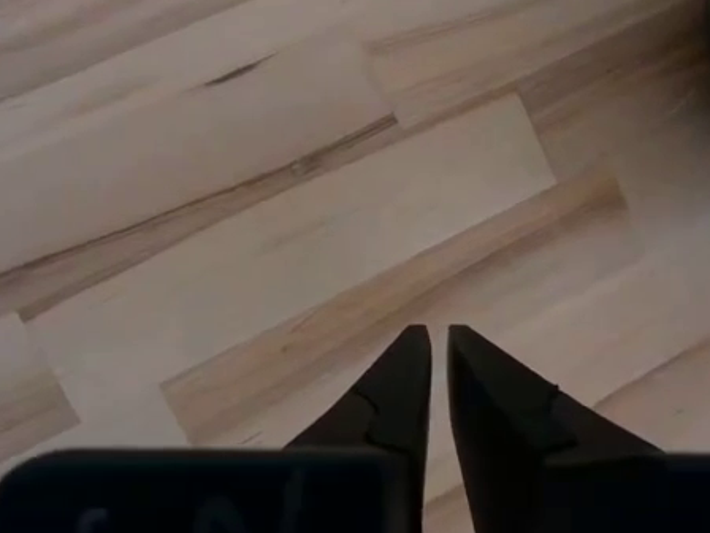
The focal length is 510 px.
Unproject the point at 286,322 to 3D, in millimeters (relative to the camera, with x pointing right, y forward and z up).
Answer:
(-26, 197, -21)

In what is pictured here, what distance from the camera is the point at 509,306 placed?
207 millimetres

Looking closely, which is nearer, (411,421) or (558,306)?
(411,421)

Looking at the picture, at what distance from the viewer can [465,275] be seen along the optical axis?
0.671 ft

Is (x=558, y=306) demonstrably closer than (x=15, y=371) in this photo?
No

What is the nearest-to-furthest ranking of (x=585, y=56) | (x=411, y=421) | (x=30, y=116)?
(x=411, y=421) < (x=30, y=116) < (x=585, y=56)

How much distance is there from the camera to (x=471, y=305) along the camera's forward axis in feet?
0.673

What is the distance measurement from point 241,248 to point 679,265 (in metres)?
0.187

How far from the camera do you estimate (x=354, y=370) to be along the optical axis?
201mm

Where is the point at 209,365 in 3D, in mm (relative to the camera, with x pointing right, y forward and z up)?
(-53, 194, -37)

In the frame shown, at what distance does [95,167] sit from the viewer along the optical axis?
0.187 metres

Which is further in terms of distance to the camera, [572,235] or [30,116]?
[572,235]

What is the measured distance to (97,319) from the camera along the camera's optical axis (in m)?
0.189

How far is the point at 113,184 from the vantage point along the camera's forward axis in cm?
18.8

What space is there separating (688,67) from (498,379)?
0.697 ft

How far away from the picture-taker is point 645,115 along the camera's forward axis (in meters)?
0.211

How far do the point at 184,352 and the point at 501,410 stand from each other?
0.150 m

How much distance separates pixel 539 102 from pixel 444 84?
0.134ft

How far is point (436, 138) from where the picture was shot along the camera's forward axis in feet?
0.659

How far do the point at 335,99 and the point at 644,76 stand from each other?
134 millimetres

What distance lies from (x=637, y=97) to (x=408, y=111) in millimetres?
102

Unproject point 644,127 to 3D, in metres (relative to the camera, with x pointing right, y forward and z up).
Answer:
(0.125, 0.211, 0.060)

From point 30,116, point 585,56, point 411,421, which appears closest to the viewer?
point 411,421
